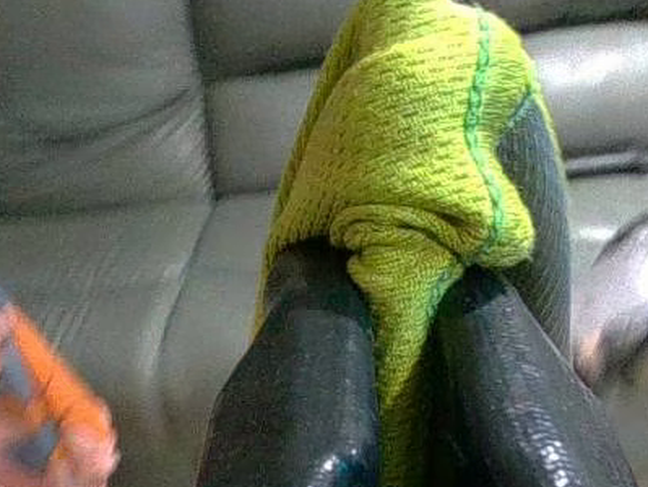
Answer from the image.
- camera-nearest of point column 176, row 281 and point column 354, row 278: Point column 354, row 278.
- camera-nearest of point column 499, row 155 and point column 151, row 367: Point column 499, row 155.
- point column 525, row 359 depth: 6.4 centimetres.
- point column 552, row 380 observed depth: 6.2 centimetres.
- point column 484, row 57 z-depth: 7.6 centimetres.
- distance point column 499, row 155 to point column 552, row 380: 2.9 centimetres.
